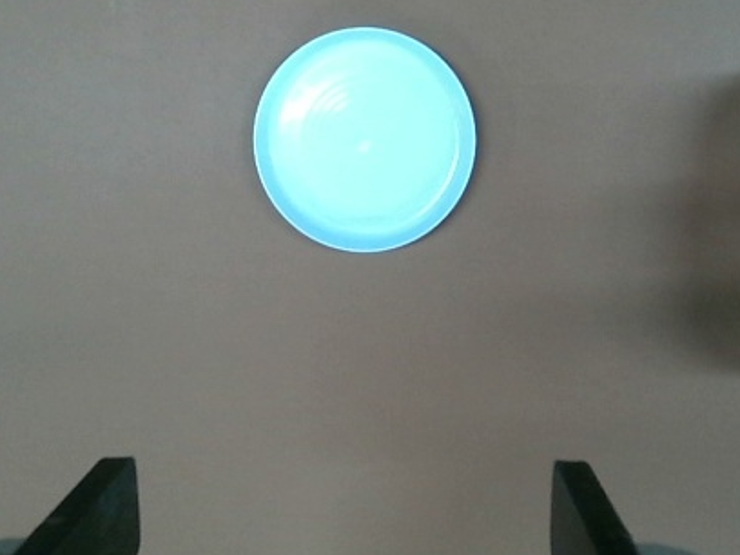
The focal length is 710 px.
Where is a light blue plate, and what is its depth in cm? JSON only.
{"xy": [365, 126], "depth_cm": 59.3}
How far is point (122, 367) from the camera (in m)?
0.642
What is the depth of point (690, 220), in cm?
59.3
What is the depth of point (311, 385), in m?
0.633
